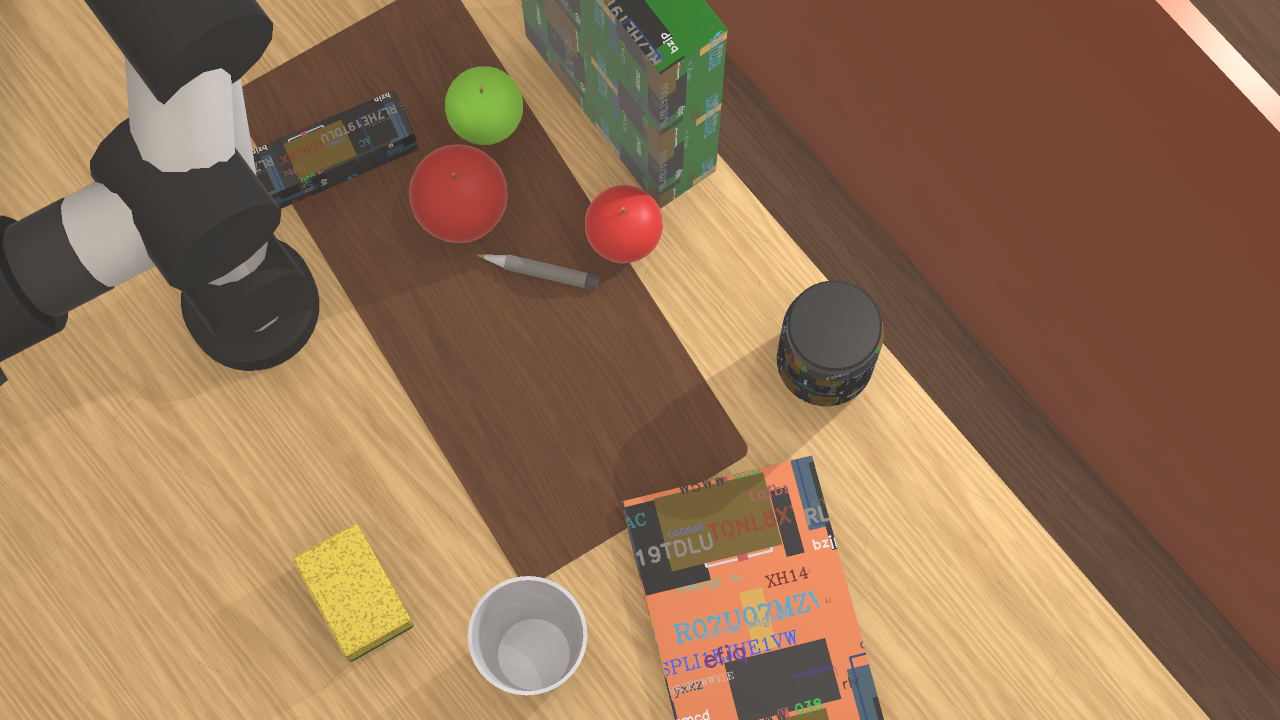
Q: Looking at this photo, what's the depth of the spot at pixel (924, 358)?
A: 2.76 metres
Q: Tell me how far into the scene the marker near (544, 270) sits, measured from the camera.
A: 1.90 metres
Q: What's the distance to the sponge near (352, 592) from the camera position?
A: 1.81 metres
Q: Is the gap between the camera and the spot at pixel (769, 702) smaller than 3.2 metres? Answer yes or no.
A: Yes
